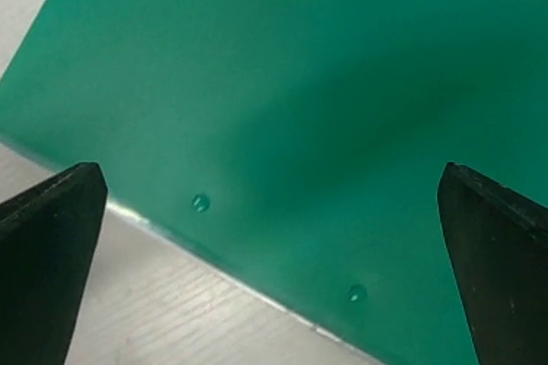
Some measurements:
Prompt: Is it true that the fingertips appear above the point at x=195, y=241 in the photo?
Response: yes

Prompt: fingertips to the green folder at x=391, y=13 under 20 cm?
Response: yes

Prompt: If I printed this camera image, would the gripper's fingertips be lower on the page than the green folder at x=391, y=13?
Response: yes

